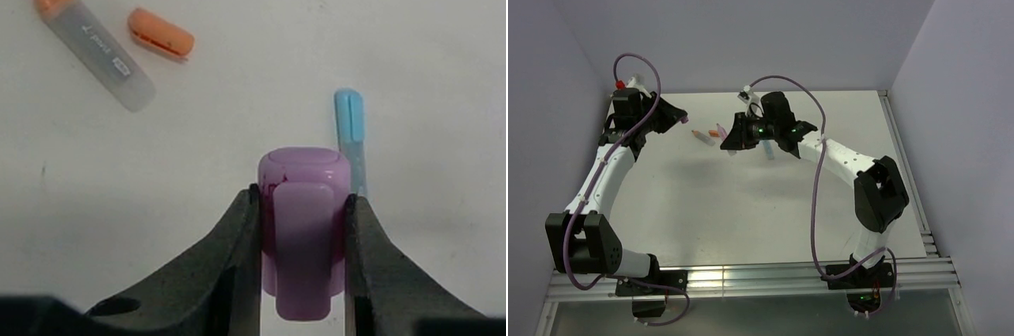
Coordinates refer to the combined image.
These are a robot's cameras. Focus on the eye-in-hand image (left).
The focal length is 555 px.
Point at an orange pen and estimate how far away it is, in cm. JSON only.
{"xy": [92, 41], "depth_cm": 33.2}
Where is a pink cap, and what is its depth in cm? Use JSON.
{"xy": [304, 249], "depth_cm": 14.0}
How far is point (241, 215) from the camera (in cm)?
12.3
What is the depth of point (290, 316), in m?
0.15
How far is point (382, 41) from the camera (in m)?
0.53
